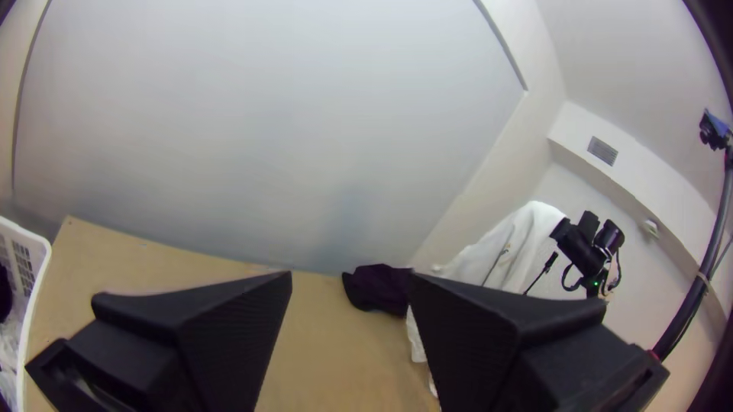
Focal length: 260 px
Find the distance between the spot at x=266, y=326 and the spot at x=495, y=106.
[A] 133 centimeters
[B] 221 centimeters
A

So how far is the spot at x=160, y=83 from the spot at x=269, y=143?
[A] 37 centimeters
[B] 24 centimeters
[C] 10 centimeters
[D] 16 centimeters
A

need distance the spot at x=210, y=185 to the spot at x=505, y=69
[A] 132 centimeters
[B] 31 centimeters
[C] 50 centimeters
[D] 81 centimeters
A

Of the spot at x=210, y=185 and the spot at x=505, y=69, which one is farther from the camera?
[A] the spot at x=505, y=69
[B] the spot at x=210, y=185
A

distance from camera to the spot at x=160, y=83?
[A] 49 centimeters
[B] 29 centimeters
A

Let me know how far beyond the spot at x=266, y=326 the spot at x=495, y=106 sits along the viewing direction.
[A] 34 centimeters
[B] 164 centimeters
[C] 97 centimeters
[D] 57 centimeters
C

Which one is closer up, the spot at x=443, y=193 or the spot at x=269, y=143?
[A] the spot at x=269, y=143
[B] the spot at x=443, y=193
A

